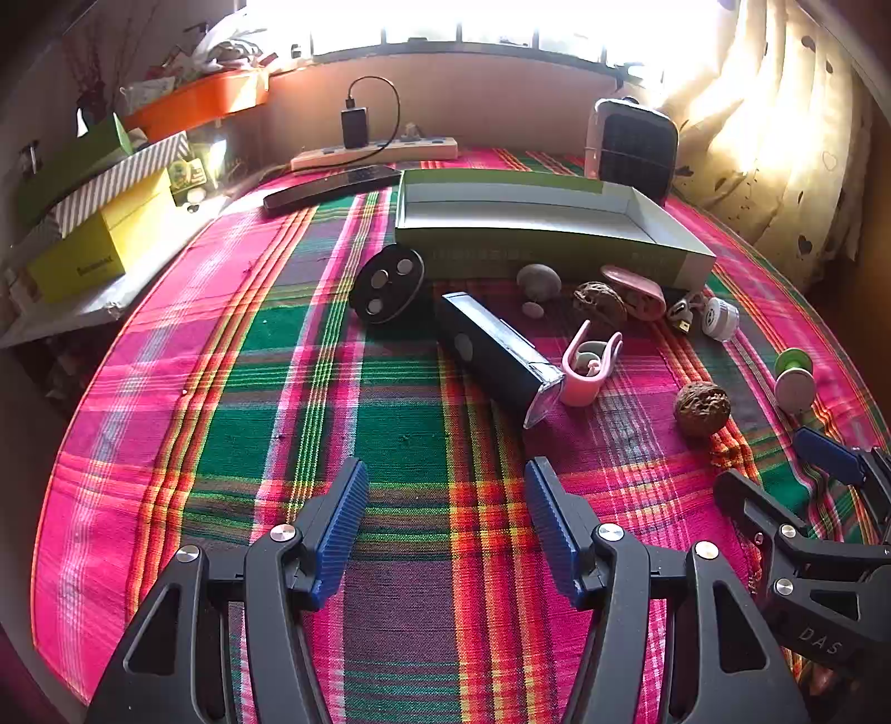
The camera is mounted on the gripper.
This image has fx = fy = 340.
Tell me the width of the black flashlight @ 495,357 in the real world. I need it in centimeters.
Close to 2.6 cm.
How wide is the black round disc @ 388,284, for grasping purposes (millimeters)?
45 mm wide.
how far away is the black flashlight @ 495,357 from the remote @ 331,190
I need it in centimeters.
Roughly 30.0 cm in a straight line.
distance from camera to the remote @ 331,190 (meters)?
Maybe 0.314 m.
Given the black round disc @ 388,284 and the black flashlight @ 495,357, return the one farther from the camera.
It's the black round disc.
